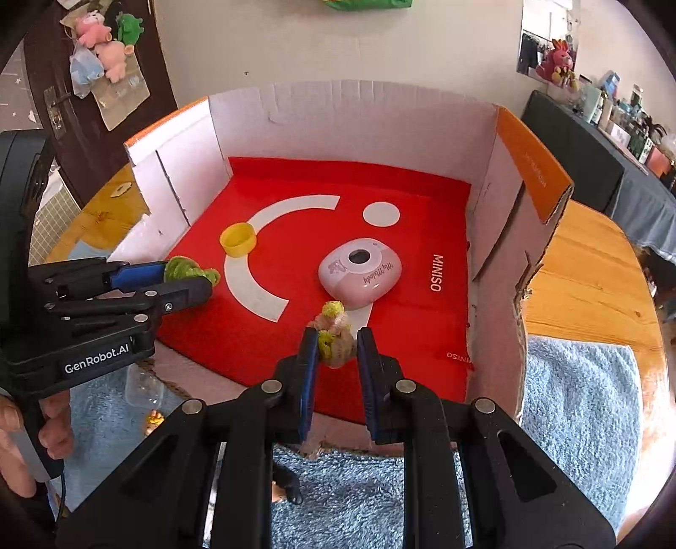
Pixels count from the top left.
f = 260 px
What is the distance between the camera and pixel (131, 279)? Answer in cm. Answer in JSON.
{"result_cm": 13.9}

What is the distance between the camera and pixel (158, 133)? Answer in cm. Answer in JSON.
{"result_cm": 16.4}

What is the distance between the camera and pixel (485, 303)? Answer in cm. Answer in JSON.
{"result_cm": 14.7}

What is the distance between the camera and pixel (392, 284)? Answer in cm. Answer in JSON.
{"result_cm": 16.2}

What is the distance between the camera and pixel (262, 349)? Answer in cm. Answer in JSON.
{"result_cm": 15.1}

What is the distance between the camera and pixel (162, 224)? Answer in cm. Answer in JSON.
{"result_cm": 20.4}

